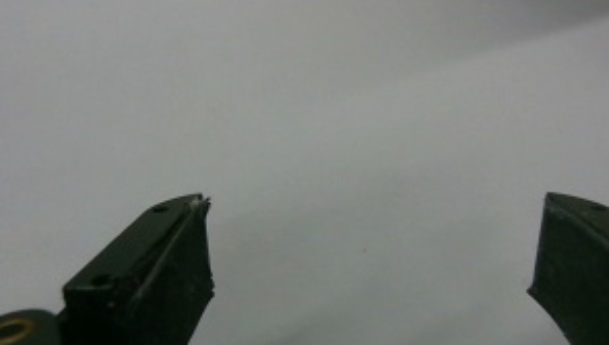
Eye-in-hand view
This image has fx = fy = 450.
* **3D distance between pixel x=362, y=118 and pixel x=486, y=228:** 6.3 cm.
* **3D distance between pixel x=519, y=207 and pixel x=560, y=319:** 6.3 cm.
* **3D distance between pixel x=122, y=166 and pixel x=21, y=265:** 4.4 cm.
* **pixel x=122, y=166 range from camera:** 16.5 cm.
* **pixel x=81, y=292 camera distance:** 6.3 cm.
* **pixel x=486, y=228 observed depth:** 13.8 cm.
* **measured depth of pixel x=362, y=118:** 17.3 cm.
